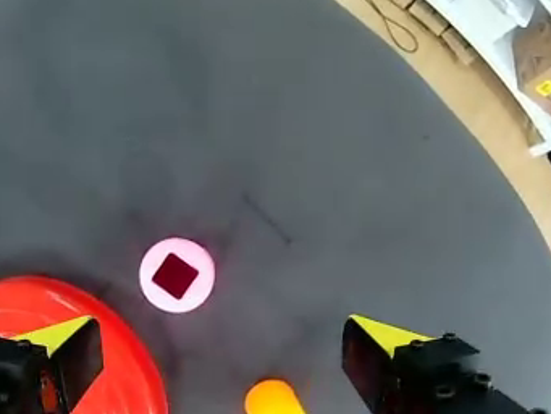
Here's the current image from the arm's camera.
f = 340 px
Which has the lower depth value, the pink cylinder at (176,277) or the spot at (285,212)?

pink cylinder at (176,277)

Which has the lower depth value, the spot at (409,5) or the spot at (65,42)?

spot at (65,42)

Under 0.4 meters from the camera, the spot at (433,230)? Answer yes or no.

Yes

